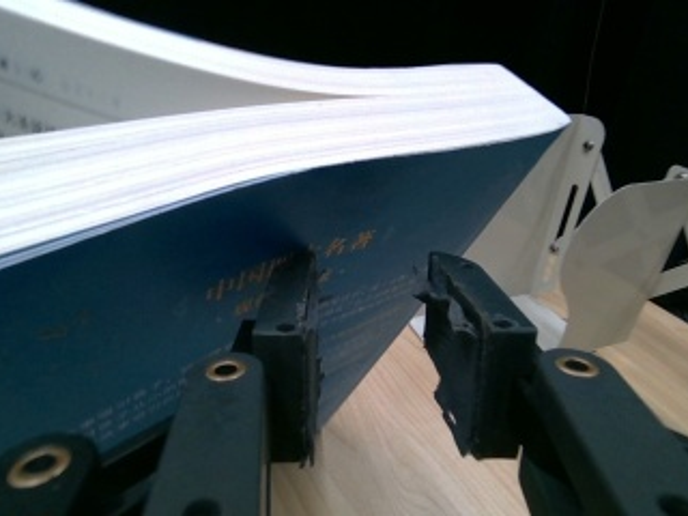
- I want to know how far the back cover near column 93, row 323 is from the camera. Roughly is fine.
- ~4 in.
- Distance from camera: which is greater, the spot at pixel column 44, row 353 or the spot at pixel column 686, row 334?
- The spot at pixel column 686, row 334.
- Estimate depth: the spot at pixel column 678, row 218. Roughly is fine.
- ~12 in.
- Estimate depth: the spot at pixel column 450, row 293. Roughly is fine.
- ~4 in.
- Compute the depth of the spot at pixel column 26, row 299 in camera coordinates. Roughly is fine.
- ~3 in.
